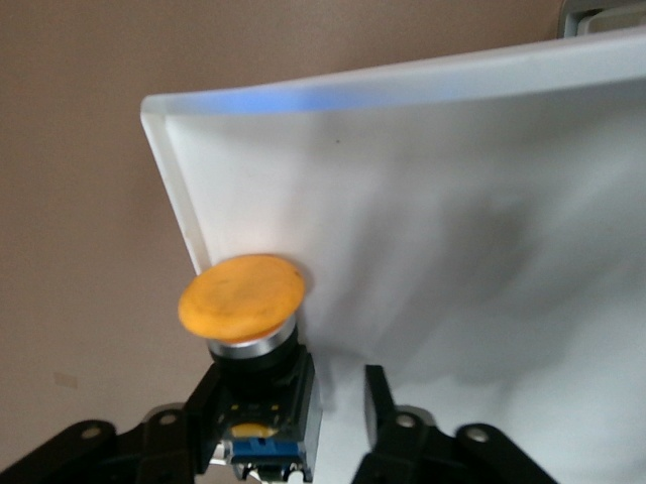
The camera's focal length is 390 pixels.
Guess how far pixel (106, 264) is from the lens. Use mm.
409 millimetres

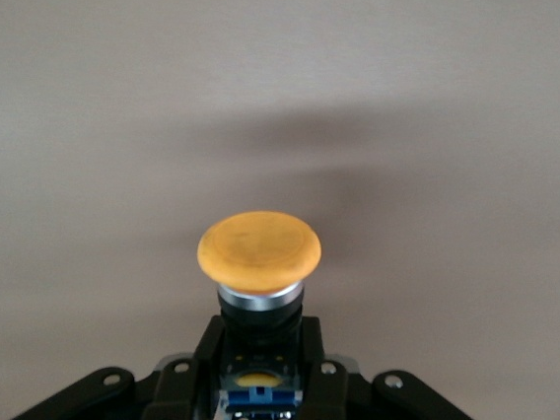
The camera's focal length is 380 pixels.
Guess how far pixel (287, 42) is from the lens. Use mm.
286 millimetres

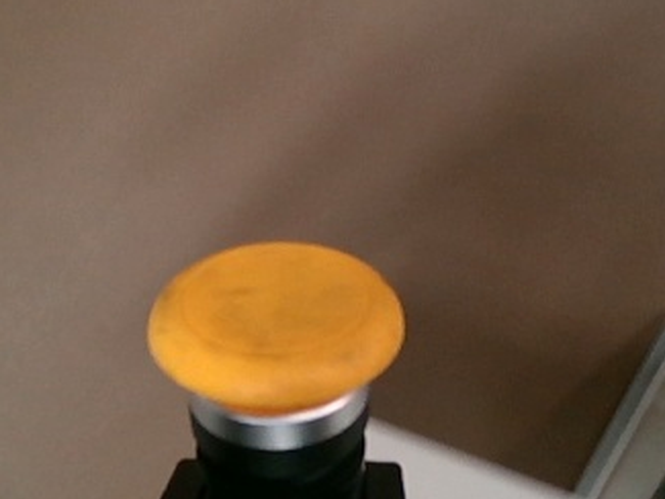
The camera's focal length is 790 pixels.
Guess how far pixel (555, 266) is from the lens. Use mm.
498 millimetres

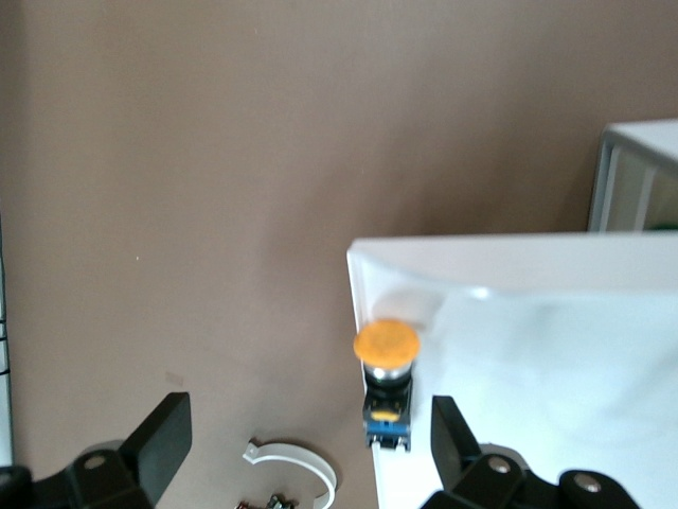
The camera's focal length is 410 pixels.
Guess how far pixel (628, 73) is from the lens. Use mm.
347 millimetres

